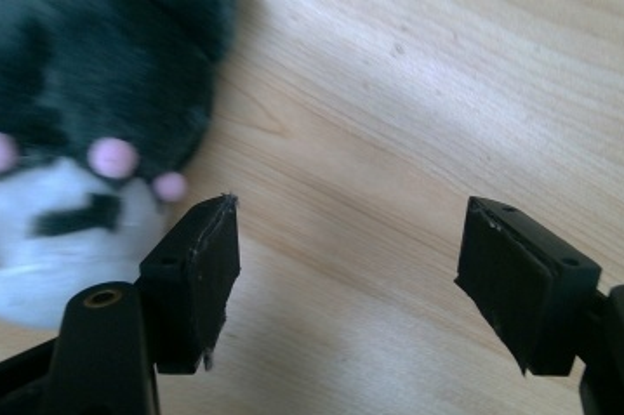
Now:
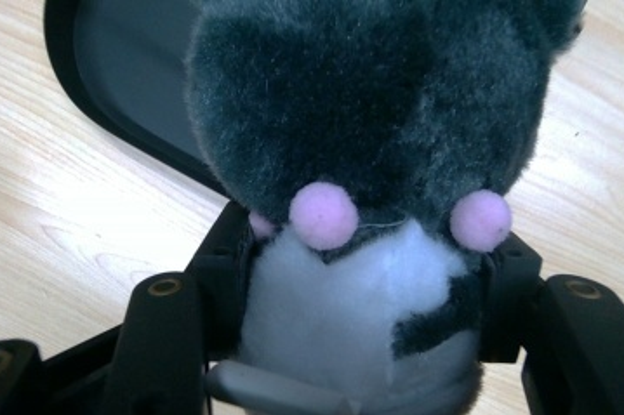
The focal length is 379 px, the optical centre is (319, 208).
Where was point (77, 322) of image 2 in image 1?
out of view
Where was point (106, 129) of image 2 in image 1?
out of view
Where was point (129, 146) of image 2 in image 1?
out of view
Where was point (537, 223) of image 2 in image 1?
out of view
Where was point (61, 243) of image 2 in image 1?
out of view
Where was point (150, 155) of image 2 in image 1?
out of view
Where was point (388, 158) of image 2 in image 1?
moved
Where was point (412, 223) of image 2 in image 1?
moved
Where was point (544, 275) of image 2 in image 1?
out of view
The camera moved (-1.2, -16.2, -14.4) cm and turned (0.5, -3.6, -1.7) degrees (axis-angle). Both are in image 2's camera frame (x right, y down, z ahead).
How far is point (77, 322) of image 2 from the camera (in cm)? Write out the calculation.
Match in image 1: out of view, so can't triangulate
Estimated depth ≈ 28.7 cm
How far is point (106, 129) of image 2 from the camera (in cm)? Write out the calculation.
Match in image 1: out of view, so can't triangulate
Estimated depth ≈ 26.9 cm
